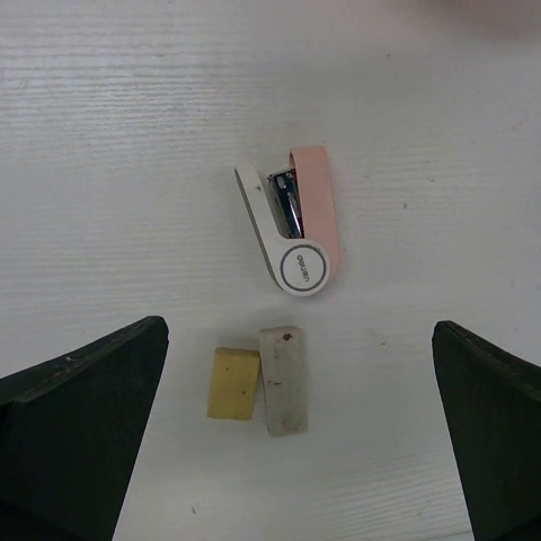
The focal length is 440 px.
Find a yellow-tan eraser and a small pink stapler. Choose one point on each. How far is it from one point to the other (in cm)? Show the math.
Yellow-tan eraser: at (236, 366), depth: about 21.0 cm
Small pink stapler: at (289, 202), depth: about 19.6 cm
Difference across the image: about 8.0 cm
Depth difference = 21.0 - 19.6 = 1.4 cm
Straight-line distance = sqrt(difference across the image^2 + depth difference^2) = sqrt(8.0^2 + 1.4^2) = 8.1 cm
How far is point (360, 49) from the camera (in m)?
0.215
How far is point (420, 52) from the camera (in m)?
0.221
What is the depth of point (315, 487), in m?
0.236
